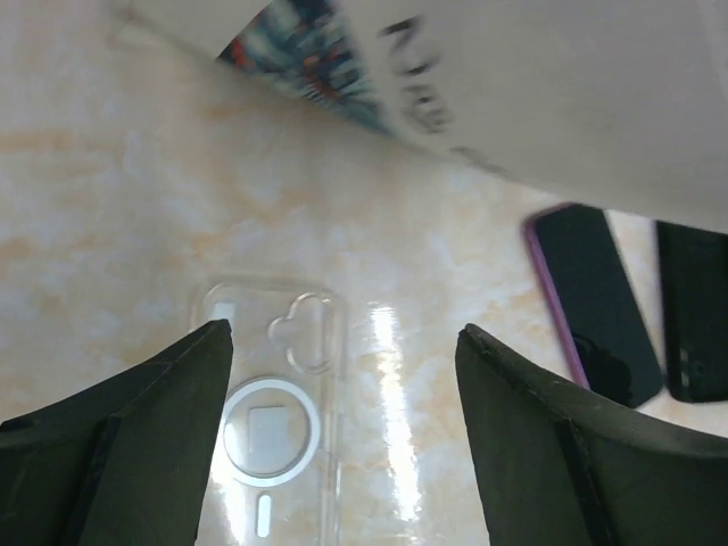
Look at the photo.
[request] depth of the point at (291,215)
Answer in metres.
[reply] approx. 0.271 m
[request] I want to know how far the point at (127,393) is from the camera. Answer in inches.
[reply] approx. 3.5 in
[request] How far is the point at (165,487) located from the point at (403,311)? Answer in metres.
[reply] approx. 0.207 m
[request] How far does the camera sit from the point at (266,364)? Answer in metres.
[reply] approx. 0.257 m
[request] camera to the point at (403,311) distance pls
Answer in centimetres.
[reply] approx. 29.1 cm
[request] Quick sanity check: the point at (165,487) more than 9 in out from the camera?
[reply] no
